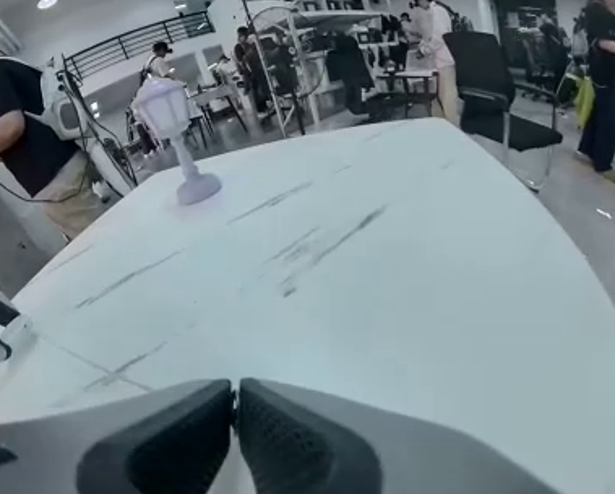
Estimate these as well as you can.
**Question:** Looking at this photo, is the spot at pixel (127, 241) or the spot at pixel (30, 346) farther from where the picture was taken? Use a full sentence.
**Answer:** Comparing how far the spot at pixel (127, 241) and the spot at pixel (30, 346) are from the camera, the farther is the spot at pixel (127, 241).

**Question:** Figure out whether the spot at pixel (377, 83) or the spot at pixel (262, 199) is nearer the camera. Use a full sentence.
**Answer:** Of the spot at pixel (262, 199) and the spot at pixel (377, 83), nearest the camera position is the spot at pixel (262, 199).

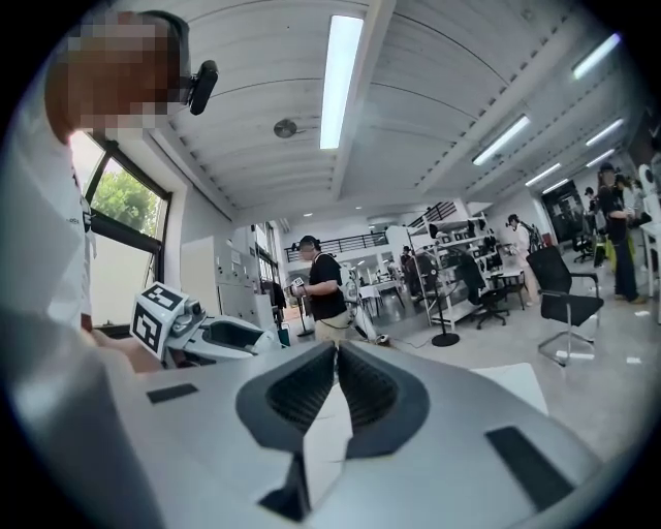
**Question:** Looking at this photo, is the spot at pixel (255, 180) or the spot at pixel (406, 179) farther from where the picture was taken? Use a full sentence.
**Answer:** Comparing how far the spot at pixel (255, 180) and the spot at pixel (406, 179) are from the camera, the farther is the spot at pixel (406, 179).

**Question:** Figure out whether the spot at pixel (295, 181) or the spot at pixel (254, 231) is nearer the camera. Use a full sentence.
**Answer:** Of the spot at pixel (254, 231) and the spot at pixel (295, 181), nearest the camera position is the spot at pixel (295, 181).

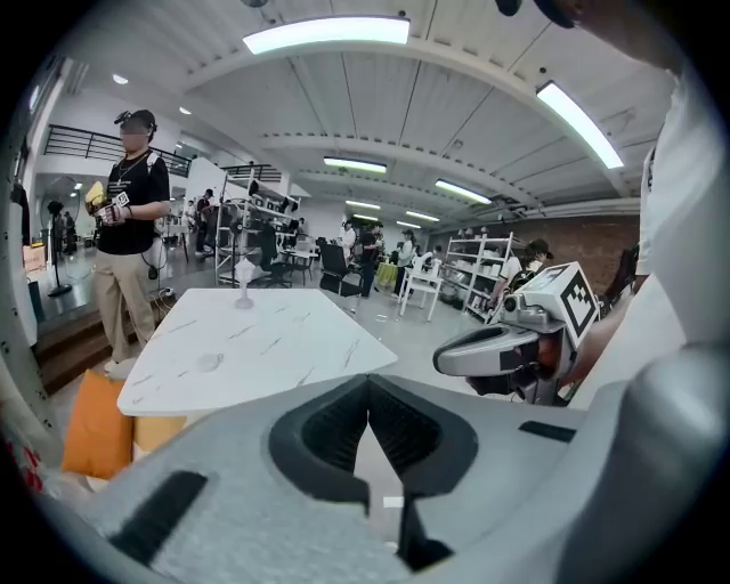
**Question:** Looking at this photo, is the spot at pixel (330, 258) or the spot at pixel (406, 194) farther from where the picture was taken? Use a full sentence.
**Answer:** Comparing how far the spot at pixel (330, 258) and the spot at pixel (406, 194) are from the camera, the farther is the spot at pixel (406, 194).

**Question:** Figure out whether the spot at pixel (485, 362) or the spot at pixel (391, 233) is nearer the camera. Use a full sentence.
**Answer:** Of the spot at pixel (391, 233) and the spot at pixel (485, 362), nearest the camera position is the spot at pixel (485, 362).

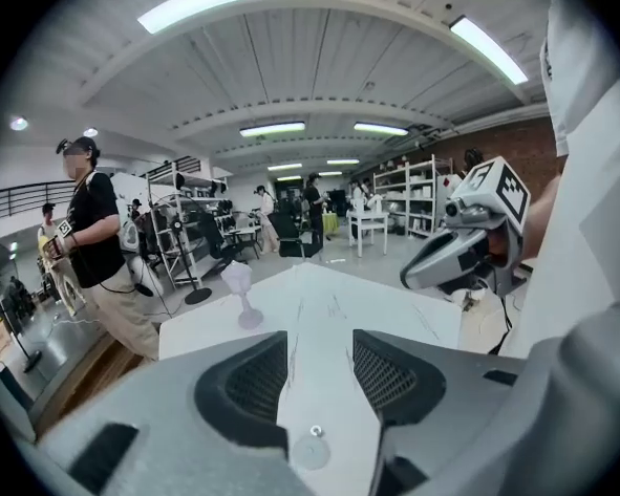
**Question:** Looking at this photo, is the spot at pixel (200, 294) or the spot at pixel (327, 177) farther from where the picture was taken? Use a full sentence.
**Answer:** Comparing how far the spot at pixel (200, 294) and the spot at pixel (327, 177) are from the camera, the farther is the spot at pixel (327, 177).

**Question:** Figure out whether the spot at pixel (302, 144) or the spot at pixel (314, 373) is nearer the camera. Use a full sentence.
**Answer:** Of the spot at pixel (314, 373) and the spot at pixel (302, 144), nearest the camera position is the spot at pixel (314, 373).

